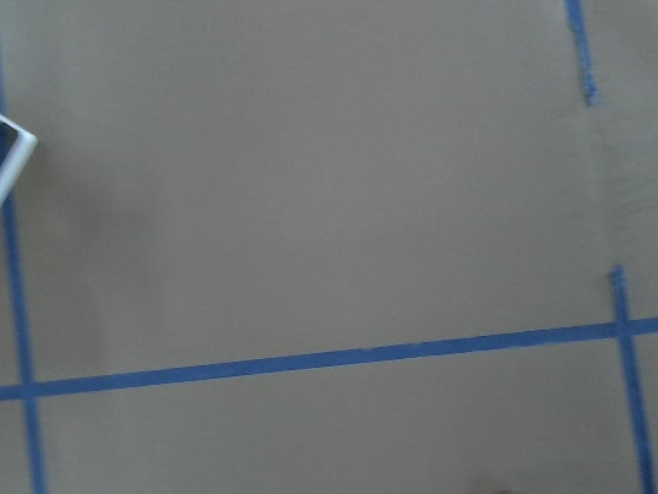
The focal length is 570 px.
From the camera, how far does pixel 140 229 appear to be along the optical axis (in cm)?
35.9

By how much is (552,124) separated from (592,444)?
0.646 ft

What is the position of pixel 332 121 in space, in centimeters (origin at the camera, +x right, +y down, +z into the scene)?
(0.2, -7.8, 35.6)

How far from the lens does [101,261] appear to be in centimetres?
35.9

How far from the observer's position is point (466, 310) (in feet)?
1.161

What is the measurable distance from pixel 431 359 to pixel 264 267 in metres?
0.119

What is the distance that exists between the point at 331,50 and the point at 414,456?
0.257 meters

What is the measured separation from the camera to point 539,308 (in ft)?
1.156

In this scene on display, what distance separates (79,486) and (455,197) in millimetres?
299

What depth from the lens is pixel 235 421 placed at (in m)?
0.357

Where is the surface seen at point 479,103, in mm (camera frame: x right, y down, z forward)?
(93, -89, 353)

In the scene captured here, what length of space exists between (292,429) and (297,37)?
24.5cm

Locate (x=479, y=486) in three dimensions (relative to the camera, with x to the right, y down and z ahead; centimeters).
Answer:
(9.2, 14.7, 35.3)

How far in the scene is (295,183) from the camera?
356mm

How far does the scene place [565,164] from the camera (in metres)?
0.352

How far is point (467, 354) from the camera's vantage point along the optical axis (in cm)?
35.4

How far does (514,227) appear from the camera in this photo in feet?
1.158

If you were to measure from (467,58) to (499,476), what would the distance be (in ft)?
0.846
